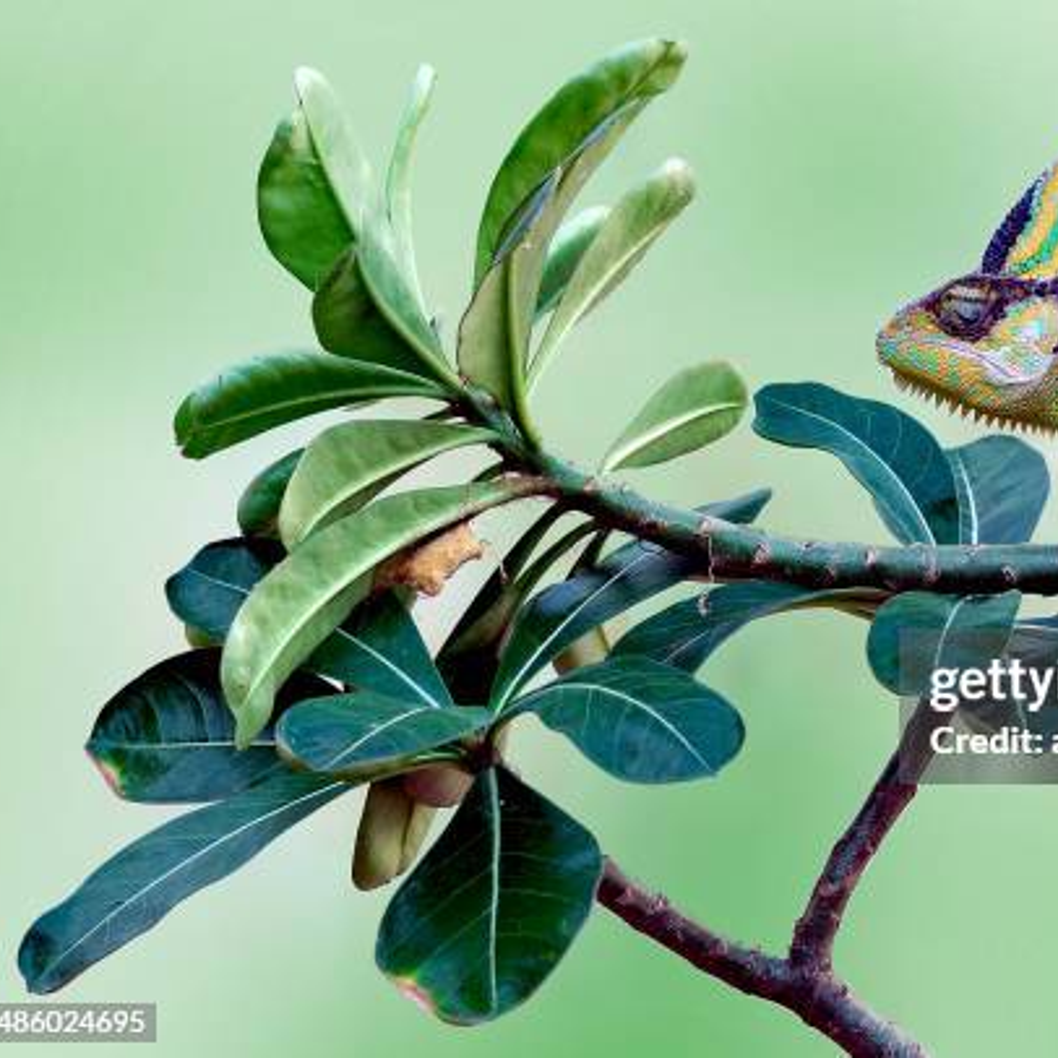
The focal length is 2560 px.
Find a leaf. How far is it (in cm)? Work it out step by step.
Location: (162, 876)
Edge pixels: (19, 970), (321, 777)
Size in the image = √((321 − 19)² + (970 − 777)²) = 358 px
Physical size ≈ 8.8 cm
Distance = focal length × physical size / size in the image = 2560 × 8.8 / 358 = 62.9 cm
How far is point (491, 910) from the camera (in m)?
0.594
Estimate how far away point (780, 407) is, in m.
0.750
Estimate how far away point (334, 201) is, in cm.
66.4
